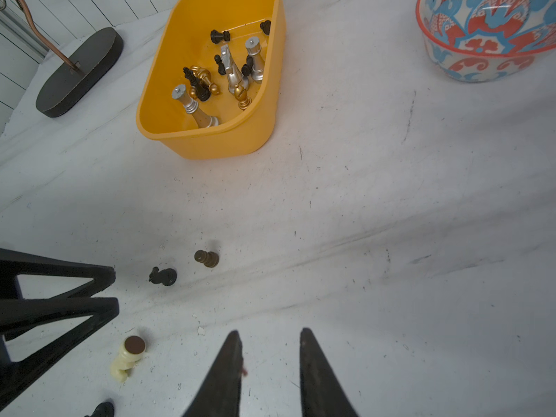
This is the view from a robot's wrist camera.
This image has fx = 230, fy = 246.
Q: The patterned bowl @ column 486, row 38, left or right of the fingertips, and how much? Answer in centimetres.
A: Something like 20.5 centimetres right.
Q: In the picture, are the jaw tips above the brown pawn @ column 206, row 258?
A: No.
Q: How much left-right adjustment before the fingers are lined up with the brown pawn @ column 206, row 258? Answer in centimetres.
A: 6.3 centimetres left to line up with the brown pawn @ column 206, row 258.
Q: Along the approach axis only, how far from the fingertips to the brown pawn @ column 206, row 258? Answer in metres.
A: 0.127 metres along the approach axis.
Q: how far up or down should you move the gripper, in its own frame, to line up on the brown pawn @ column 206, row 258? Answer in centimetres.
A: For the arm to point straight at the brown pawn @ column 206, row 258, its up/down shift in the gripper's own frame is 5.8 centimetres down.
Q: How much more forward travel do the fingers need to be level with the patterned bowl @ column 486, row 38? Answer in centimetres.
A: About 20.7 centimetres.
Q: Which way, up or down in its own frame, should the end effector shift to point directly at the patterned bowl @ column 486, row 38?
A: In gripper coordinates, the vertical direction toward the patterned bowl @ column 486, row 38 is up.
